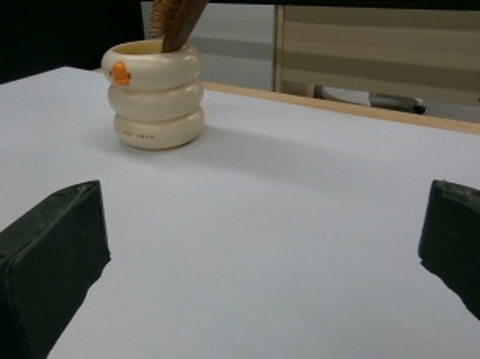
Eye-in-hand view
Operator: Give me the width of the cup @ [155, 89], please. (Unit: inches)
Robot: approx. 3.9 inches
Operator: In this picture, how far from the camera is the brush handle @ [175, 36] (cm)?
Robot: approx. 31.6 centimeters
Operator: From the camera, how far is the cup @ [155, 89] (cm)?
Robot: approx. 33.1 centimeters
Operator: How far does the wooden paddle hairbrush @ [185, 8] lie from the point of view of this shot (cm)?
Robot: approx. 29.8 centimeters
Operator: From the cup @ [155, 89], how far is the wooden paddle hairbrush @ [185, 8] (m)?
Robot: approx. 0.079 meters
